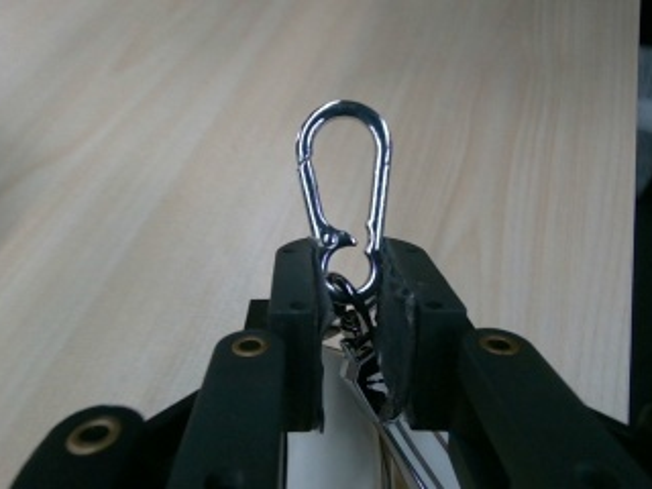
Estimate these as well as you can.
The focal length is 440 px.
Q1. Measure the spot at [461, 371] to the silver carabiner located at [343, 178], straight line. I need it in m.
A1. 0.128

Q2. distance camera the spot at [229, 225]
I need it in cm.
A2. 17.8

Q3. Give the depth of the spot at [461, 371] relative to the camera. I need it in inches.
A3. 2.8

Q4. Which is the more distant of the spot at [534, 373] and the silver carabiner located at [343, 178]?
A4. silver carabiner located at [343, 178]

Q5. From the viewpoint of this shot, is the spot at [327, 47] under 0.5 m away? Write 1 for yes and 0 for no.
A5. 1

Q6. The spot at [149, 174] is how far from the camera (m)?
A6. 0.190

